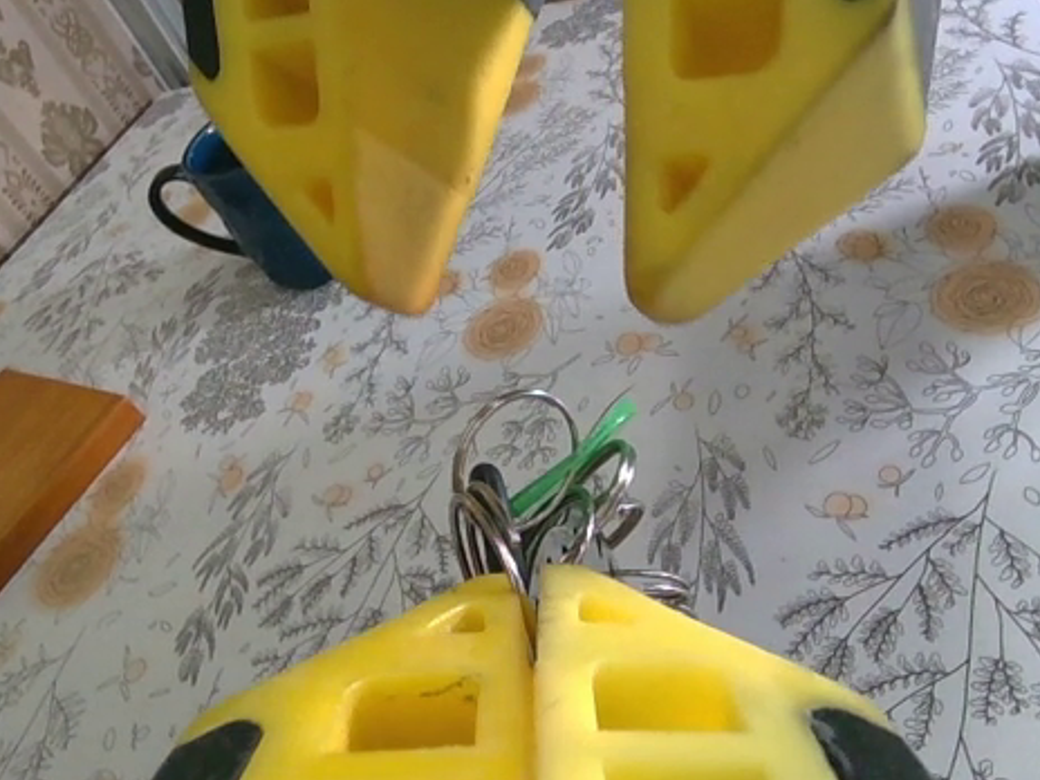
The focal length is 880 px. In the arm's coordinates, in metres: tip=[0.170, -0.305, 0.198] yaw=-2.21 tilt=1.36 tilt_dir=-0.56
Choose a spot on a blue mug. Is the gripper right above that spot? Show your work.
Blue mug: at (209, 166)
Spot straight below the gripper: below the image
Gap right in the image ≈ -0.215 m
Gap up in the image ≈ 0.366 m
Image right, in the arm's axes = (cos(yaw), sin(yaw)) = (cos(-2.21), sin(-2.21)) = (-0.597, -0.803)
Image up, in the arm's axes = (-sin(yaw), cos(yaw)) = (0.803, -0.597)
Move = gap right × image right + gap up × image up = -0.215 × (-0.597, -0.803) + 0.366 × (0.803, -0.597) = (0.422, -0.046) m
New position = tip + move = (0.170, -0.305) + (0.422, -0.046) = (0.592, -0.351) m
Distance to move = √(0.422² + (-0.046)²) = 0.424 m
Lined up (within 0.02 m)? 0.424 ≥ 0.02, so no
